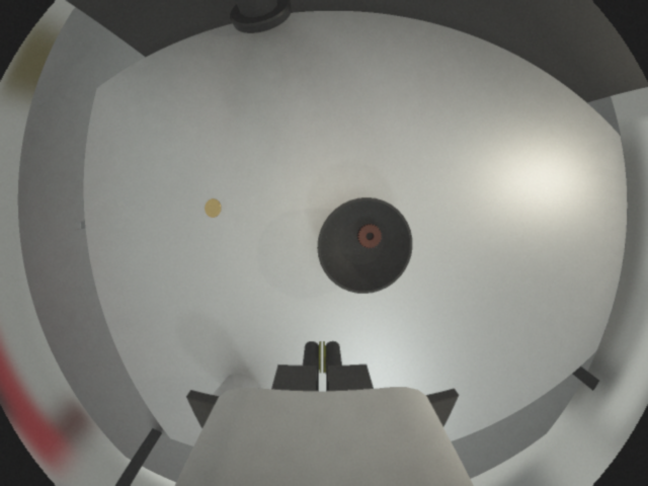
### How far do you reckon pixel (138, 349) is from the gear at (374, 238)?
about 45.6 centimetres

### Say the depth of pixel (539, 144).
about 23.2 centimetres

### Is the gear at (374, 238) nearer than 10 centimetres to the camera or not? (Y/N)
N

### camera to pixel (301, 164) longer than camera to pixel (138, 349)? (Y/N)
N

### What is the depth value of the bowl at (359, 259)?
about 25.6 centimetres

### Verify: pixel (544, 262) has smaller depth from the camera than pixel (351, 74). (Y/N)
N

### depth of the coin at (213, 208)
about 24.7 centimetres

